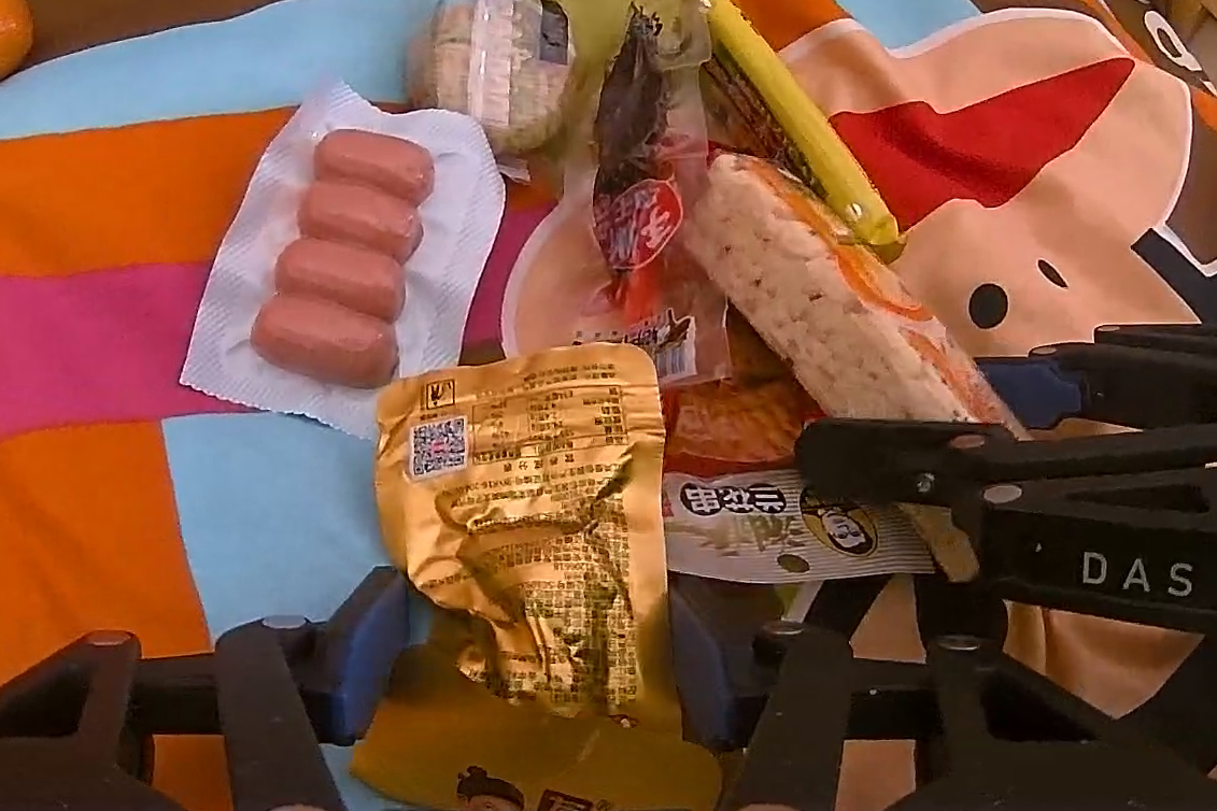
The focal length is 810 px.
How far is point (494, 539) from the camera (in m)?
0.150
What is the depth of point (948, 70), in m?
0.284
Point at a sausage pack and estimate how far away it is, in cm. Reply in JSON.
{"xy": [343, 279], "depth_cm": 18.4}
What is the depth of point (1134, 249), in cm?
23.1
